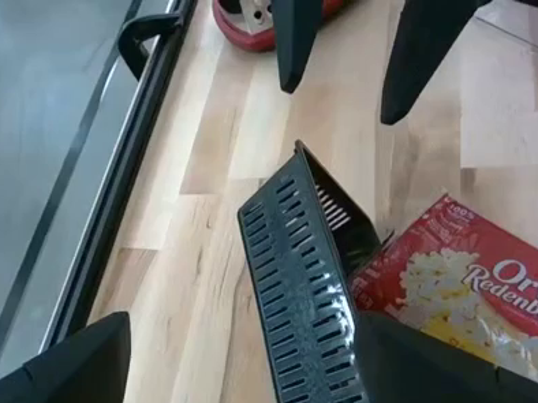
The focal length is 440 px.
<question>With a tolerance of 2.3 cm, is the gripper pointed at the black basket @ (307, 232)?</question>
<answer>No</answer>
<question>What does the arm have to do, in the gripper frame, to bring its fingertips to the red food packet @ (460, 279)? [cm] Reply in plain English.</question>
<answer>Move 12.9 cm to the right, 4.2 cm down and 12.4 cm forward.</answer>
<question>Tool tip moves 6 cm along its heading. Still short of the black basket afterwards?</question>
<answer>Yes</answer>
